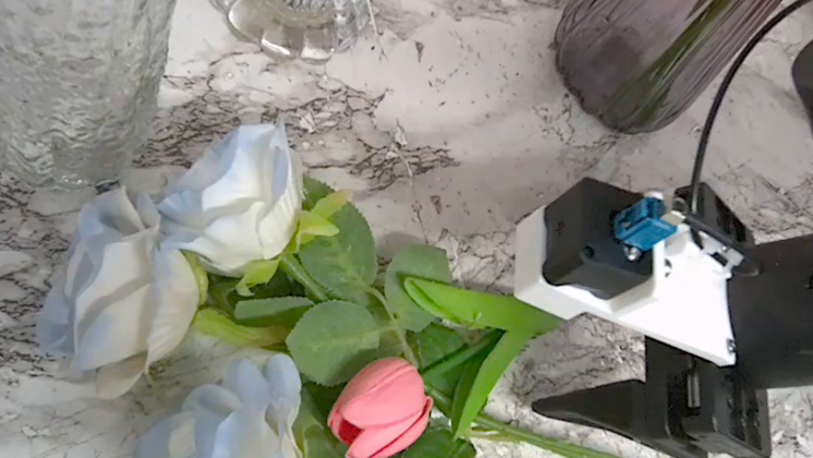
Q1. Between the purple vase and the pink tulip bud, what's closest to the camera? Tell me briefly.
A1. The pink tulip bud, it seems.

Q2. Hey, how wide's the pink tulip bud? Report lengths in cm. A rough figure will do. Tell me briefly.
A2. Approximately 4 centimeters.

